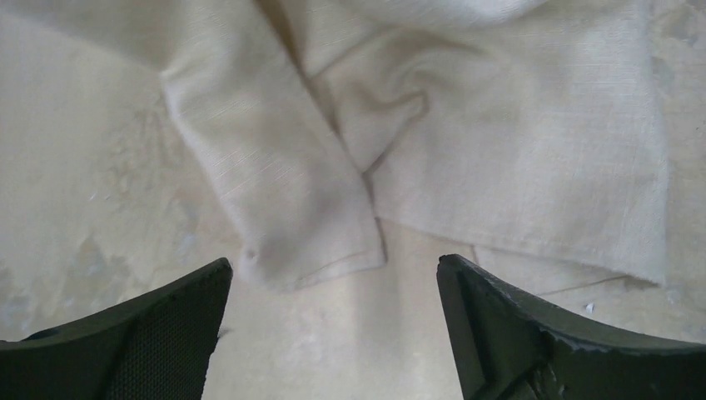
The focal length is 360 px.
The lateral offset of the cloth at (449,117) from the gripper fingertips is 6.4 cm right.
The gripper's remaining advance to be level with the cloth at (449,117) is 10.5 cm.
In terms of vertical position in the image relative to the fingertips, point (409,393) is further down.
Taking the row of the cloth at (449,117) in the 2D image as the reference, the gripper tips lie below it.
